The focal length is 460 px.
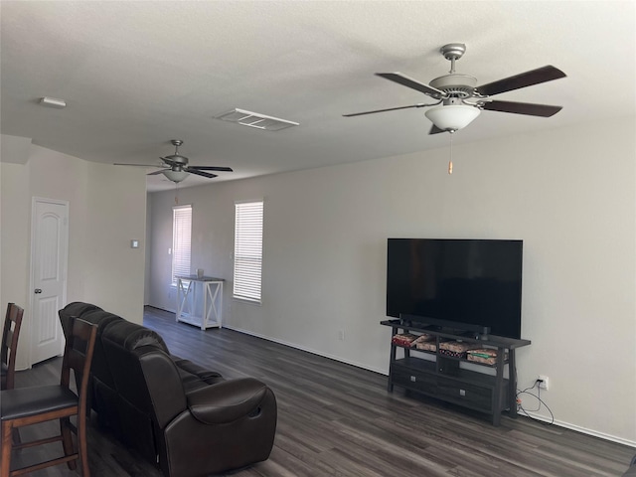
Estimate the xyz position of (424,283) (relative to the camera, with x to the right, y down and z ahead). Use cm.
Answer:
(111, 47, 479)

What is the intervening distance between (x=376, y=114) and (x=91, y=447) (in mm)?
3364

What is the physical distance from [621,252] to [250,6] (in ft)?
11.3

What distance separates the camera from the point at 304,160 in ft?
19.7

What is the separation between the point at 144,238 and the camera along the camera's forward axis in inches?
290

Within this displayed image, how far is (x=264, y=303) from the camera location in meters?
7.41

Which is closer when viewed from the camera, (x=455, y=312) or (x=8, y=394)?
(x=8, y=394)

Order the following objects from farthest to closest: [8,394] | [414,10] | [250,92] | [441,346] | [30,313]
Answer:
[30,313] > [441,346] > [250,92] > [8,394] > [414,10]

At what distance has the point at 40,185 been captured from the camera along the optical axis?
564 cm

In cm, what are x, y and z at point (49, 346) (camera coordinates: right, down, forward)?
(-342, 137, 589)

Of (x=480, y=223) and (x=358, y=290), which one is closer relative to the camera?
(x=480, y=223)

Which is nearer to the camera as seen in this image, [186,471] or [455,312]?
[186,471]

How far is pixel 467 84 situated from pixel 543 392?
3095 millimetres

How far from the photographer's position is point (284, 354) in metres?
6.46

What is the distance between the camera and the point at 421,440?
147 inches

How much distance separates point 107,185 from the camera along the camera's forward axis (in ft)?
22.5

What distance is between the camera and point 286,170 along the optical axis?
6863 millimetres

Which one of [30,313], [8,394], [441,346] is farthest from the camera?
[30,313]

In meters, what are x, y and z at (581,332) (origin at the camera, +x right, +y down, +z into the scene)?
(2.27, 0.81, 3.98)

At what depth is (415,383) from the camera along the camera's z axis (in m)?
4.64

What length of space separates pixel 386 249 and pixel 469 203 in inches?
47.9

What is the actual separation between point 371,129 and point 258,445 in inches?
112

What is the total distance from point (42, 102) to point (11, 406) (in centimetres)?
232
